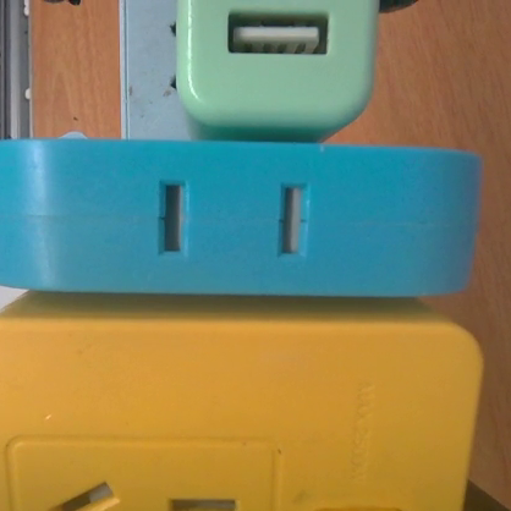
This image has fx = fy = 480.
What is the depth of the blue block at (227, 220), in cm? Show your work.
Physical span ≈ 1.6 cm
Opposite edges: (226, 294), (229, 142)
Span in pixels = √((229 - 226)² + (294 - 142)²) = 152 px
Distance from the camera = focal length · physical span / span in pixels = 480 · 1.6 / 152 = 5.1 cm
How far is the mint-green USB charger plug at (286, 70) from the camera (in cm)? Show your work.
Physical span ≈ 2.5 cm
Opposite edges: (177, 70), (373, 70)
Span in pixels = 373 - 177 = 196 px
Distance from the camera = focal length · physical span / span in pixels = 480 · 2.5 / 196 = 6.1 cm
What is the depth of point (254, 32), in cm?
6.0
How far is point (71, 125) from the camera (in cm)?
30.9
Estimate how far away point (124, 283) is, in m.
0.05
